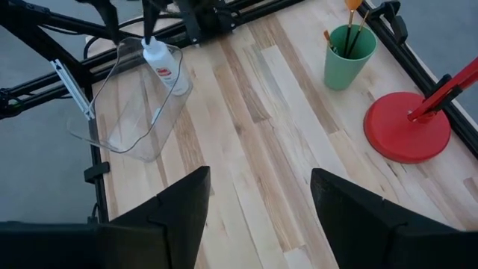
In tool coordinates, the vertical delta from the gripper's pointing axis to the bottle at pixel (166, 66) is 14 millimetres up.
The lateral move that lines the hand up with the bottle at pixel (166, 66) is 162 millimetres left.
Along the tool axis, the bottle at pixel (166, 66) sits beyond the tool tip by 419 millimetres.
